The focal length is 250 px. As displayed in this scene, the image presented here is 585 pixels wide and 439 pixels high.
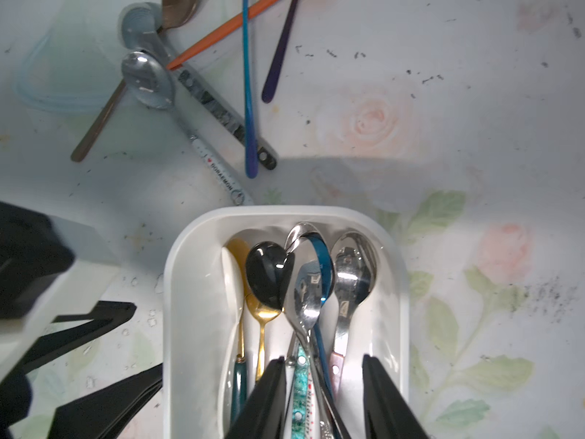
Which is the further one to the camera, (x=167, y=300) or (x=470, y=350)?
(x=470, y=350)

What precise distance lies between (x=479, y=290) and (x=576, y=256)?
79 mm

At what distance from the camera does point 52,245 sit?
99 millimetres

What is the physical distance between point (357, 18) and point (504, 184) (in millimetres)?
186

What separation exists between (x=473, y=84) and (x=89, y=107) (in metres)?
0.371

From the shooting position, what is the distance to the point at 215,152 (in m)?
0.245

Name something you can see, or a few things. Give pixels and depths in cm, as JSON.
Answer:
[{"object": "storage box", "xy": [176, 288], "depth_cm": 17.1}, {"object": "Doraemon spoon", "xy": [200, 149], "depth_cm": 24.7}]

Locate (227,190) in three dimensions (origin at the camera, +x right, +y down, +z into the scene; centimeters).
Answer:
(-5.9, -2.6, 23.9)

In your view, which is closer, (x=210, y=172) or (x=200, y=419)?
(x=200, y=419)

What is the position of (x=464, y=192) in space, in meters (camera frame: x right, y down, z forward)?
(0.147, -0.021, 0.197)

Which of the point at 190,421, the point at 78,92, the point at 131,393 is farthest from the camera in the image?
the point at 78,92

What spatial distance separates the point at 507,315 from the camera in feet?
0.619

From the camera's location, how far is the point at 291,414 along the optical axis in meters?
0.207

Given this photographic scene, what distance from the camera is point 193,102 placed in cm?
25.2

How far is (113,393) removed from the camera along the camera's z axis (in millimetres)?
144

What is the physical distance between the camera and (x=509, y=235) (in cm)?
18.9

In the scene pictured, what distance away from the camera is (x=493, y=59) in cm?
19.4

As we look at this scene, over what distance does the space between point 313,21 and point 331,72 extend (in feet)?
0.158
